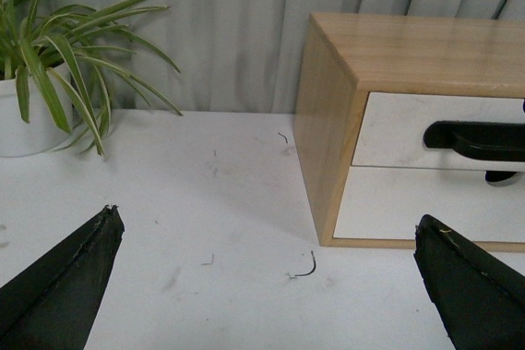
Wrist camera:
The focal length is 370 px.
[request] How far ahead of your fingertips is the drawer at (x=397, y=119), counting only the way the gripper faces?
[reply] ~22.1 centimetres
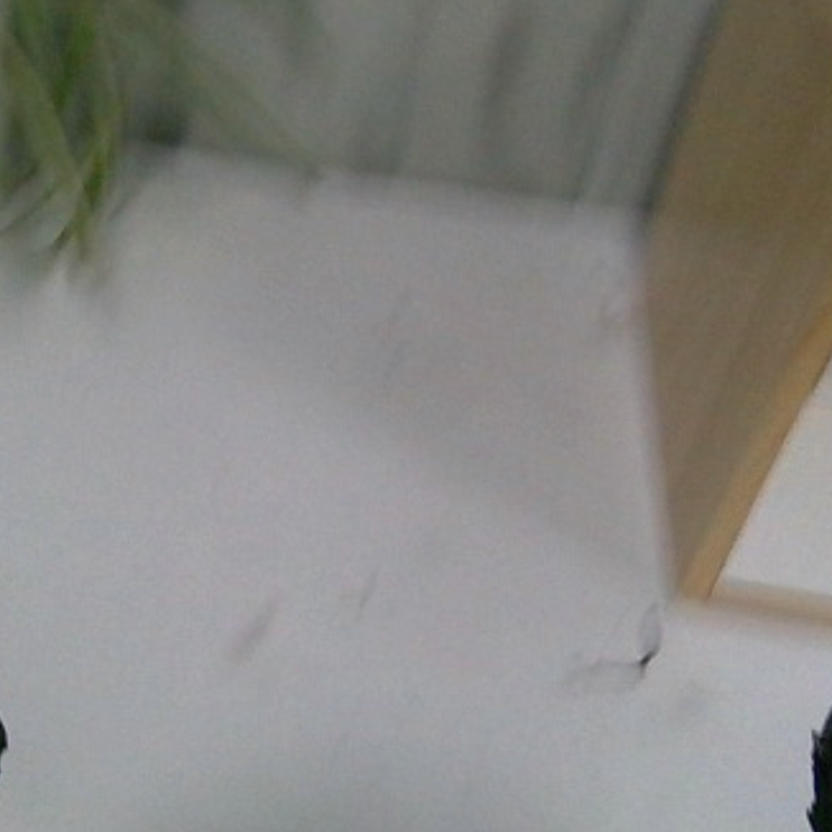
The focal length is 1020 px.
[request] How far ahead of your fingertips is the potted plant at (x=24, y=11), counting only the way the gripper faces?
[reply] ~40.9 centimetres
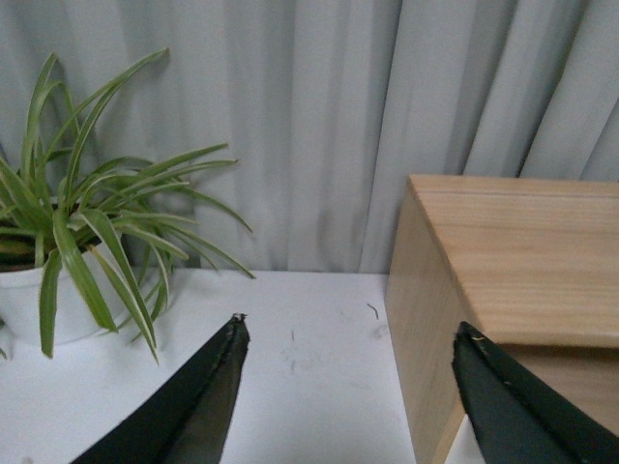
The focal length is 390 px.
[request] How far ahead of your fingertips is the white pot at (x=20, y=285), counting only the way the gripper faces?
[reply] ~25.4 centimetres
